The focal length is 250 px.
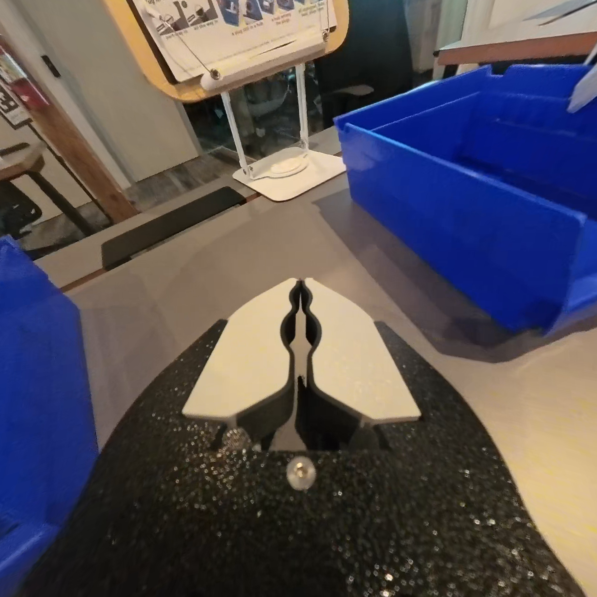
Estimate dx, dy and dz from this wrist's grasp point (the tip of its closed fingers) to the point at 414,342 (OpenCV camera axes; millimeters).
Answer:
(91, 44, 54)

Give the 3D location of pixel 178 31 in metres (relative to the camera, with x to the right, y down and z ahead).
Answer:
(-0.150, -0.333, 0.312)

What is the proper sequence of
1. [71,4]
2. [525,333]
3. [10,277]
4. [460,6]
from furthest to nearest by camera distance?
[460,6] → [71,4] → [10,277] → [525,333]

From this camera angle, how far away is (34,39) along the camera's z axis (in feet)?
7.226

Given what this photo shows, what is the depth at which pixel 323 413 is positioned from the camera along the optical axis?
7.2cm

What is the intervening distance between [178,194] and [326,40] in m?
2.614

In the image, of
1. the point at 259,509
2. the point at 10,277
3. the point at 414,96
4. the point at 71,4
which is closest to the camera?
the point at 259,509

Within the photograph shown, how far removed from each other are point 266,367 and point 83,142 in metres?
2.562

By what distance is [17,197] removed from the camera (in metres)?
1.228

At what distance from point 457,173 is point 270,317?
0.516ft

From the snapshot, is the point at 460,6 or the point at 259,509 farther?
the point at 460,6

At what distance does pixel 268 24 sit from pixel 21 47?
3476 millimetres

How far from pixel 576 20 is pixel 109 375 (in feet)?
3.694

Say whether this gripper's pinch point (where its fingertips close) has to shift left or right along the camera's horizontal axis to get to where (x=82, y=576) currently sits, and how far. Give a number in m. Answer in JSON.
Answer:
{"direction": "left", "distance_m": 0.033}

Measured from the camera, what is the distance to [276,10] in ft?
1.160

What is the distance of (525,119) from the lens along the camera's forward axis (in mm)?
288

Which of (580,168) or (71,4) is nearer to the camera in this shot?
(580,168)

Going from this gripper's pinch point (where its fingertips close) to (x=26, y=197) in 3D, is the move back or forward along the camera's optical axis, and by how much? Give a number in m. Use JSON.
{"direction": "forward", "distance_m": 1.625}

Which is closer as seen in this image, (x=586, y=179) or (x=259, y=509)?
(x=259, y=509)

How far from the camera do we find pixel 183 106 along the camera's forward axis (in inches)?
120.26

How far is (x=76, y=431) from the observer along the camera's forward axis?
0.181 m

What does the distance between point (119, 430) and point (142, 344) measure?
0.762 ft

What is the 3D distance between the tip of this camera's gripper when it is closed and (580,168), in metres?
0.339

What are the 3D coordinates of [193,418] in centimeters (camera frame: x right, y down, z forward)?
(-2.7, 3.0, 6.3)

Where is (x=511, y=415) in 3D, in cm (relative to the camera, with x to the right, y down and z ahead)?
(13.0, 7.1, 15.3)

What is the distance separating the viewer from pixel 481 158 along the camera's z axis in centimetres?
35.2

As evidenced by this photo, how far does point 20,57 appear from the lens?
1.442 m
